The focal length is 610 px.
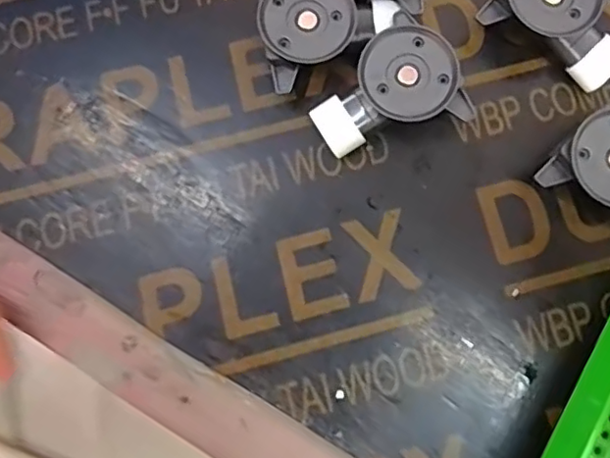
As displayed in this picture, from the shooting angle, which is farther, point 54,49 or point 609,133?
point 54,49

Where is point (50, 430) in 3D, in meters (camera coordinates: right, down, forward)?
(-0.174, 0.136, 0.452)

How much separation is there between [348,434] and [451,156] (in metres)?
0.130

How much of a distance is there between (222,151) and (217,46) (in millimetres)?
52

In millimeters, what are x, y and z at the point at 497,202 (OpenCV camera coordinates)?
(89, -13, 278)

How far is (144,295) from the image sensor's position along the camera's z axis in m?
0.280

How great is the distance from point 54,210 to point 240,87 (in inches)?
3.98

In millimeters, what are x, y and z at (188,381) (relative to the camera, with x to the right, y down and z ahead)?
(-48, 62, 269)

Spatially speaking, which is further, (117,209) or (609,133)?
(117,209)

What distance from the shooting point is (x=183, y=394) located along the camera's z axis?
26.8cm

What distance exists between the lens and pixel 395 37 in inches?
10.20

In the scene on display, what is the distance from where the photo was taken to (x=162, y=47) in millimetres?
291

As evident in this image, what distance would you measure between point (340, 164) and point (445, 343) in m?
0.092

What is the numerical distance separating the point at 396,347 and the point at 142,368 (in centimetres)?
10.8

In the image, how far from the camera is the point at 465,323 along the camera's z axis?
274mm

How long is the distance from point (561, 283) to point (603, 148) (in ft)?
0.207

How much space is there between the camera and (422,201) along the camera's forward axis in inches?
11.02

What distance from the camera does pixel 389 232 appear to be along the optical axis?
0.279 metres

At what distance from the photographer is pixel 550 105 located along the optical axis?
0.924 feet

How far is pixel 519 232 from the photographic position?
276 mm

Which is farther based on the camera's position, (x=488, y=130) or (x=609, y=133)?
(x=488, y=130)
